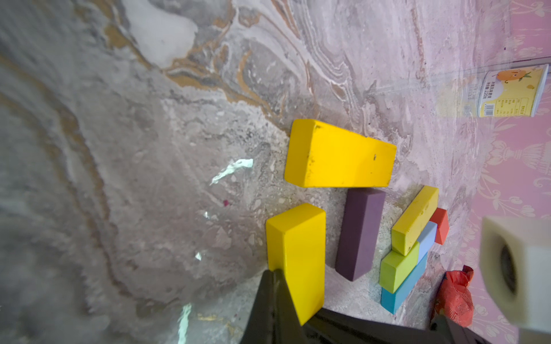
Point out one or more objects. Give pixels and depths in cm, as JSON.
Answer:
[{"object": "red block", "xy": [440, 224], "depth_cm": 26.8}, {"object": "teal block", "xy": [402, 285], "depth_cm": 21.1}, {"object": "light blue block", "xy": [427, 238], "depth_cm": 23.8}]

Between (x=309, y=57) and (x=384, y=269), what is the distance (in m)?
0.205

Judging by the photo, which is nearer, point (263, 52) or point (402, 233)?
point (263, 52)

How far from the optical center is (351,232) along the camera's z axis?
13.6 cm

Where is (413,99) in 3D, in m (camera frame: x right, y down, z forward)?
(0.131, -0.060, 0.179)

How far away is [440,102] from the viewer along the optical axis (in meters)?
0.222

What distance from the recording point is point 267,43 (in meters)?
0.082

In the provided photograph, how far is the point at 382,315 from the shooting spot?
235mm

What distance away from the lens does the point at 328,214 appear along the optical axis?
5.13 inches

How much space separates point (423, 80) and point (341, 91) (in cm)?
12.9

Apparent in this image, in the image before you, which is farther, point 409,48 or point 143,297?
point 409,48

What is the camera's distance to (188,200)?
74mm

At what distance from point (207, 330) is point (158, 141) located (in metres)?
0.083

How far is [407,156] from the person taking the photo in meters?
0.195

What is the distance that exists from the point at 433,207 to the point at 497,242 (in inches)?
7.40

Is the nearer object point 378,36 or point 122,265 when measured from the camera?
point 122,265

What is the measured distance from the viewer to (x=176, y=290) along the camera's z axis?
0.077 metres

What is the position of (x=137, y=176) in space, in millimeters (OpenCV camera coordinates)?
(-44, 2, 63)
